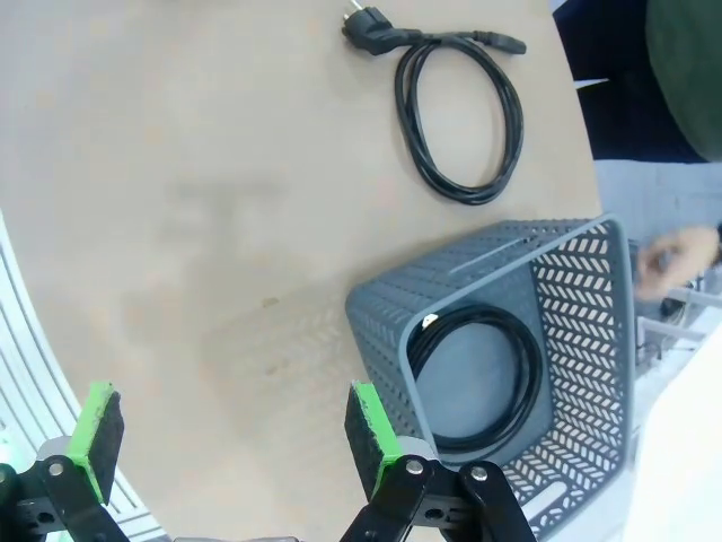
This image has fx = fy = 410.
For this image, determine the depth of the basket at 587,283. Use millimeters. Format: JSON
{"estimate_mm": 348}
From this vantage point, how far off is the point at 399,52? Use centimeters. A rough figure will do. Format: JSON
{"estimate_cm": 32}
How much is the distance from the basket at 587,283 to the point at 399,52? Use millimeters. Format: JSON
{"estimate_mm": 273}
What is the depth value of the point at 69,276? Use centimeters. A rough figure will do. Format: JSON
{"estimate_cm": 26}
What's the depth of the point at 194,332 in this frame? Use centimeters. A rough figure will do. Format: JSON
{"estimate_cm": 30}
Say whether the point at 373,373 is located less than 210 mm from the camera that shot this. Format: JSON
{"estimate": false}
